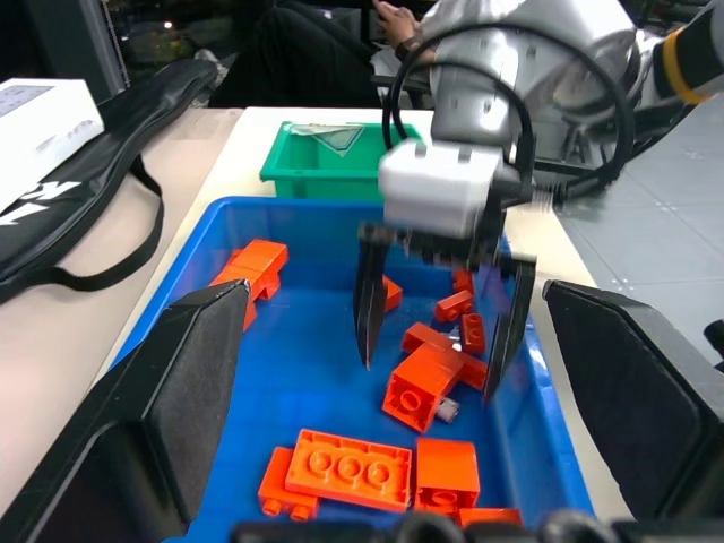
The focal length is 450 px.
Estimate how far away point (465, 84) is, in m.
0.230
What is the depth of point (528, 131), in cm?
22.8
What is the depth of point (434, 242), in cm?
22.2
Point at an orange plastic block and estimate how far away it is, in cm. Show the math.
Position in the image: (337, 468)
Edge pixels: (292, 458), (410, 482)
Apparent span = √((410 - 292)² + (482 - 458)²) = 120 px
True span ≈ 5.9 cm
Distance = focal length · true span / apparent span = 450 · 5.9 / 120 = 22.1 cm
